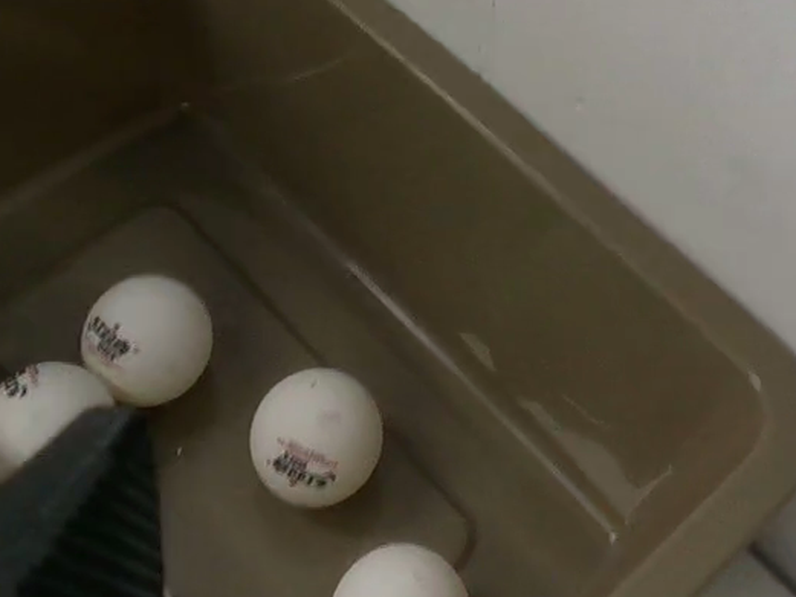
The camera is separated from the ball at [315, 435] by 40.5 cm.
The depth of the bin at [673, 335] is 39.2 cm.
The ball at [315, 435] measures 4.1 cm across.
